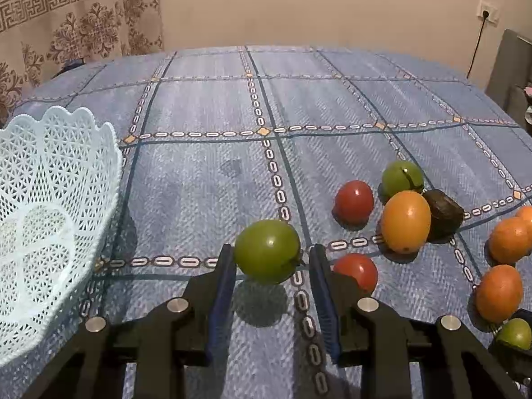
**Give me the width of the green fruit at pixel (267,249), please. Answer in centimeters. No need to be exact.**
~3 cm

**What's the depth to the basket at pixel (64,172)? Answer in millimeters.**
~177 mm

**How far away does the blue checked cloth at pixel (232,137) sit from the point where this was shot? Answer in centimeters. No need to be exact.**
~25 cm

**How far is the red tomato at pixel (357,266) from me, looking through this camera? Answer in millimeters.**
~143 mm

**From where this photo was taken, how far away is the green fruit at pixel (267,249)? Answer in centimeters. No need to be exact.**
~11 cm

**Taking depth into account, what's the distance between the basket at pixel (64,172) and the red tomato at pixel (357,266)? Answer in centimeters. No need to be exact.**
~22 cm

